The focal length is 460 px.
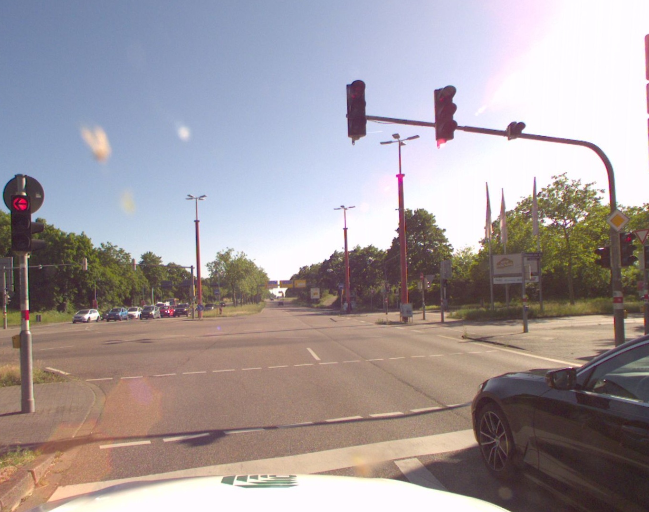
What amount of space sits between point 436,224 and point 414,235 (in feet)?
14.8

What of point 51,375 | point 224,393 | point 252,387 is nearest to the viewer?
point 224,393

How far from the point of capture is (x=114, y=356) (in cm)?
1293

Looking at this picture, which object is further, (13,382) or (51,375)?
(51,375)

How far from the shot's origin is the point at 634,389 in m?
3.13

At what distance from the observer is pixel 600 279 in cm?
7848

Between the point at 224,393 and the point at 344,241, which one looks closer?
the point at 224,393

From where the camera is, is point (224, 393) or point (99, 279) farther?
point (99, 279)

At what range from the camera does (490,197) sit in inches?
1476

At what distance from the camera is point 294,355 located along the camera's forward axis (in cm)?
1323

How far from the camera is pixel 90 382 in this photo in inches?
339

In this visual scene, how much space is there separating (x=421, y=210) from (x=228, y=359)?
6167 centimetres

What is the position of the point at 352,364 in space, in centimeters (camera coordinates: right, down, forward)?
(64, 268, 1150)

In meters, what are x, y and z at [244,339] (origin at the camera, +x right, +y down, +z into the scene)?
(-3.37, 3.43, 18.64)

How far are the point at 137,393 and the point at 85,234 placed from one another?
63381 millimetres

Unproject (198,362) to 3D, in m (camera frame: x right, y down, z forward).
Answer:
(-3.38, 2.78, 11.69)

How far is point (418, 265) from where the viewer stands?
6615cm

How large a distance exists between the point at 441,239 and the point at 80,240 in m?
50.7

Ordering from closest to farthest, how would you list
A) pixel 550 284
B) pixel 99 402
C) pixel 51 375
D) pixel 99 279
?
pixel 99 402 < pixel 51 375 < pixel 99 279 < pixel 550 284

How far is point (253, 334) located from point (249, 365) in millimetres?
10716

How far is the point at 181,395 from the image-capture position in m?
7.42

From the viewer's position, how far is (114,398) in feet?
23.4

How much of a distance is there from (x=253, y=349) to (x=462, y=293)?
59.3 m
